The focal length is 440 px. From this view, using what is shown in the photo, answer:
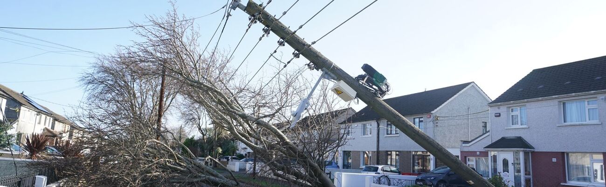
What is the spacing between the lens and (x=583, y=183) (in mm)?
18672

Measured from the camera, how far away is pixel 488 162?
23.8 metres

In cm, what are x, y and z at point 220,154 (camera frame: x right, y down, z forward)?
(-802, 593, 4294)

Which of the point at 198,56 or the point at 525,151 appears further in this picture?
the point at 525,151

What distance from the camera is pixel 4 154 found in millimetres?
18984

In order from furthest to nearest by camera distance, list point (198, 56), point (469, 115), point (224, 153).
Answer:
point (224, 153) → point (469, 115) → point (198, 56)

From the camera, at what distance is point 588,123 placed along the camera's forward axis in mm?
18859

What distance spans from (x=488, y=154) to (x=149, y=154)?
745 inches

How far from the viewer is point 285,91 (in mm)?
12711

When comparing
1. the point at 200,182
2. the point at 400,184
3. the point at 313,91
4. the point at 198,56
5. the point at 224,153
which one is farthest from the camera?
the point at 224,153

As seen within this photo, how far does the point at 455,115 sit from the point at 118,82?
2207cm

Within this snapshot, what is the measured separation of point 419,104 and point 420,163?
480cm

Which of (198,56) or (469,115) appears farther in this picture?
(469,115)

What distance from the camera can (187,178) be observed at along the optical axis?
11.6m

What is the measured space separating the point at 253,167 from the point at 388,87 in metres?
4.02

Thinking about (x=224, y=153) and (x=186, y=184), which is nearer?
(x=186, y=184)

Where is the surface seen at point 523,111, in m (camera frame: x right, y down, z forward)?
(11.13, 0.88, 22.20)

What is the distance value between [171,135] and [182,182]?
260 cm

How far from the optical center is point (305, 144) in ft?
37.8

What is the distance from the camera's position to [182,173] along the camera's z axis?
478 inches

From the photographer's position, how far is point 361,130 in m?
37.5

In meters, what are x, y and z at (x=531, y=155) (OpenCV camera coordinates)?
(11.00, 2.97, 21.19)

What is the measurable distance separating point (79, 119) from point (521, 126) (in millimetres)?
19744
